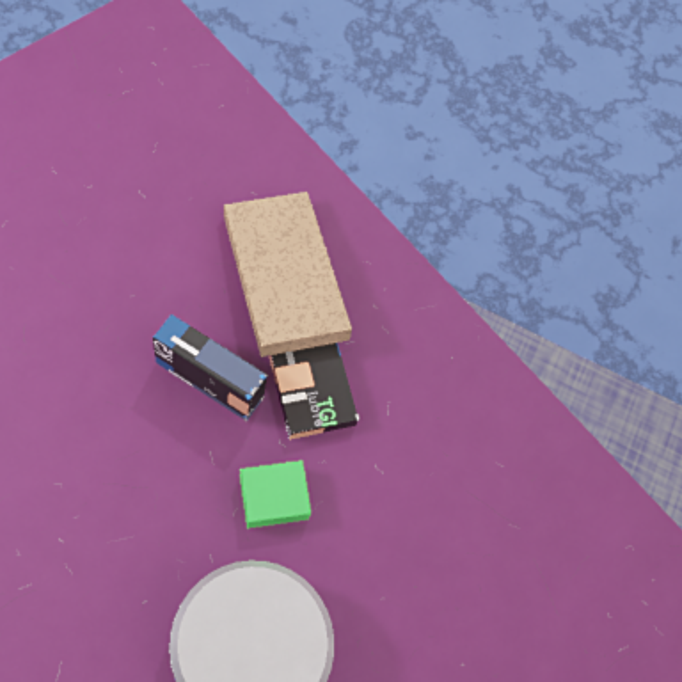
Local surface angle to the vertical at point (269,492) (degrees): 90 degrees
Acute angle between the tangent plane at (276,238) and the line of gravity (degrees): 82 degrees
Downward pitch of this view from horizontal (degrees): 66 degrees
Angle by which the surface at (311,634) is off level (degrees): 0 degrees
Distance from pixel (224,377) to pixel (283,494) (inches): 3 in
